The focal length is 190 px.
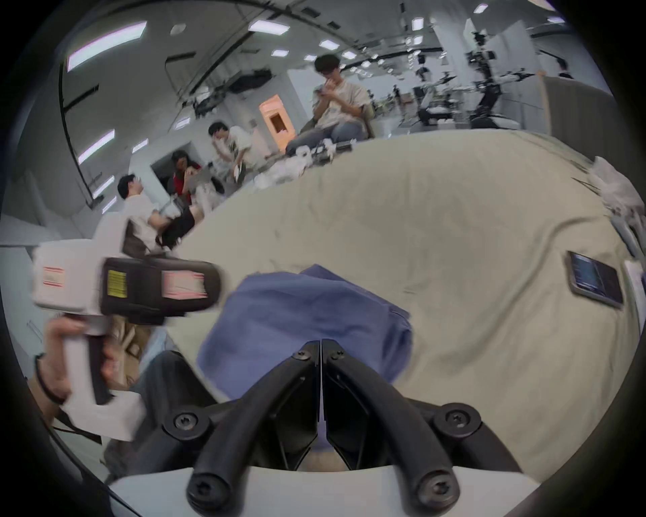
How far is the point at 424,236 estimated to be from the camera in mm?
264

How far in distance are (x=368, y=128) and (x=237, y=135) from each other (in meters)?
1.606

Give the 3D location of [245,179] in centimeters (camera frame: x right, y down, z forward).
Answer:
(-94.4, -96.5, 208.6)

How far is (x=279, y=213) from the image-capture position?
0.534 metres

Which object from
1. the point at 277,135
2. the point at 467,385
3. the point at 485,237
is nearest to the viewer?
the point at 467,385

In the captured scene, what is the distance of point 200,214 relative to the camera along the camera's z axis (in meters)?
1.537

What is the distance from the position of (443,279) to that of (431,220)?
124mm

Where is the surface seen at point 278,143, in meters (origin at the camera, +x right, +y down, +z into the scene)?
(-1.855, -4.755, 6.805)

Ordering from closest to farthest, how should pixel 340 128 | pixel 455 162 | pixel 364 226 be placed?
pixel 364 226 < pixel 455 162 < pixel 340 128

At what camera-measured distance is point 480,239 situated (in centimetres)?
21.4

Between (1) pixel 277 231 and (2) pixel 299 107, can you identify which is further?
(2) pixel 299 107

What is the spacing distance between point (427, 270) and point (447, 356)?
11.2 centimetres

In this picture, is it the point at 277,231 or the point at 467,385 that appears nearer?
the point at 467,385

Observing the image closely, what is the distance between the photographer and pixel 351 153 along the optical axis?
0.782 metres

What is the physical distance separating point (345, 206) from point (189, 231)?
1600mm

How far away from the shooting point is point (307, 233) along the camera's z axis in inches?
15.25

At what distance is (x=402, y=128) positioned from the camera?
325.3 cm

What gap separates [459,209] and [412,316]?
0.220 m

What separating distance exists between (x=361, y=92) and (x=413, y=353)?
1.780m

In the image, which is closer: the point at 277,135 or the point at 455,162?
the point at 455,162

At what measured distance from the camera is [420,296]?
20.0cm

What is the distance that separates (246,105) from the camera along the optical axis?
569.2cm

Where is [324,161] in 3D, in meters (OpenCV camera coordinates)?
(0.007, -0.462, 0.827)
